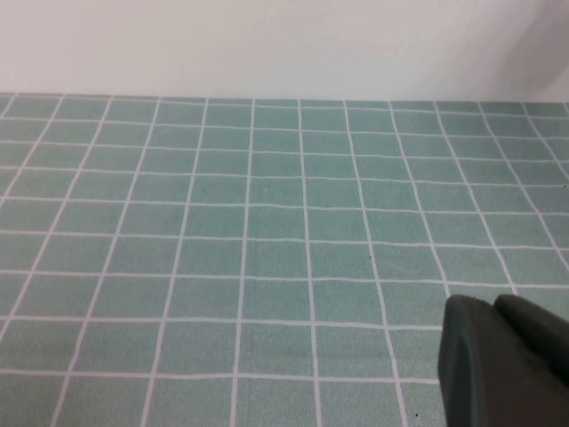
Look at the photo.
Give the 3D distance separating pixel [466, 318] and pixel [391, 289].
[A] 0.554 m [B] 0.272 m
[B] 0.272 m
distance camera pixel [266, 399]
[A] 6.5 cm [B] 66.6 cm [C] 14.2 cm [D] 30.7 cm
[D] 30.7 cm
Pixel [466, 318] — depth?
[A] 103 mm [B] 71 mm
[A] 103 mm
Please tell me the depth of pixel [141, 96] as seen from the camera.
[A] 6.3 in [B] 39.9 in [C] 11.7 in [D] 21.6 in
[D] 21.6 in
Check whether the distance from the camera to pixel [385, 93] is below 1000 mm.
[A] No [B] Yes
[B] Yes
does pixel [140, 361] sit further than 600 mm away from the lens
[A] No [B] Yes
[A] No
